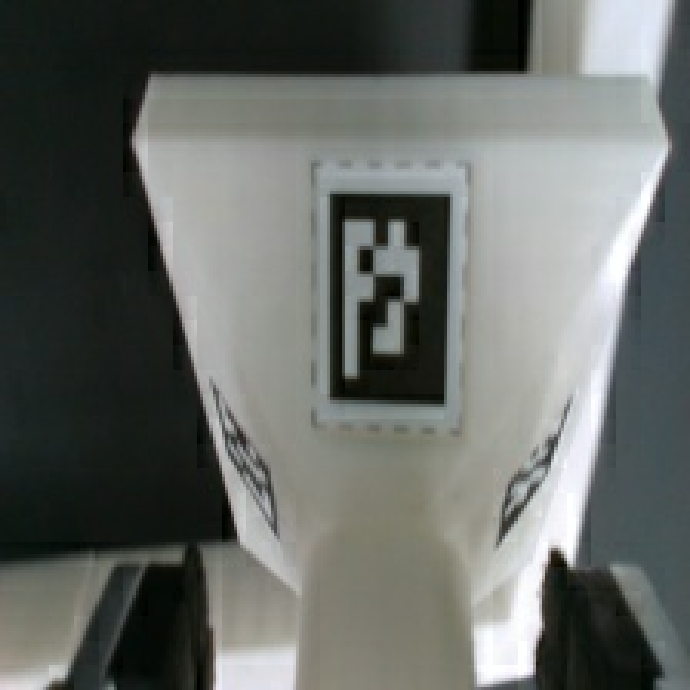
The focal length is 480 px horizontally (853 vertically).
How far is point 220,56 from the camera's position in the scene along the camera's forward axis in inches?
5.51

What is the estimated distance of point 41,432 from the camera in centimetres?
16.8

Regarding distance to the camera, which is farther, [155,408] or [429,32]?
[155,408]

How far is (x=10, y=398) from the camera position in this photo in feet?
0.536

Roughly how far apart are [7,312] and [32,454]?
1.23 inches

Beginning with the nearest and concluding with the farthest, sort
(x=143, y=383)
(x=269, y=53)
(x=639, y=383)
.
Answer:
1. (x=269, y=53)
2. (x=143, y=383)
3. (x=639, y=383)

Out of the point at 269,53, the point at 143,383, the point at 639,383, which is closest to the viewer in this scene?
the point at 269,53

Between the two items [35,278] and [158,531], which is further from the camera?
[158,531]

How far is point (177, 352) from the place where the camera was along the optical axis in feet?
0.539

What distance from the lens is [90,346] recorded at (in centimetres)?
16.1

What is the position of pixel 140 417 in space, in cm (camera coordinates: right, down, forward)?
(-7.3, 1.5, 17.0)

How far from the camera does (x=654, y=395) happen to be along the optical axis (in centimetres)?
18.9

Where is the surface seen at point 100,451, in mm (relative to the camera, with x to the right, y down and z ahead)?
(-88, 22, 172)

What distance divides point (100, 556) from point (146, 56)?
109 mm

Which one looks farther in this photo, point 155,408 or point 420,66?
point 155,408

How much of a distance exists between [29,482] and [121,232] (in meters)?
0.067

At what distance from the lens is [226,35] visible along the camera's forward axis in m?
0.138

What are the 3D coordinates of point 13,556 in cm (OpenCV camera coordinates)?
(-12.5, 4.5, 18.1)

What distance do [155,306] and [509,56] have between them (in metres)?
0.120

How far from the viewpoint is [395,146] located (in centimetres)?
6.3

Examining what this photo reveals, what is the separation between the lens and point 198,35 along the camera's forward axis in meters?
0.138

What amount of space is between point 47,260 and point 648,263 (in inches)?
7.88

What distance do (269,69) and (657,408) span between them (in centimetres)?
16.3
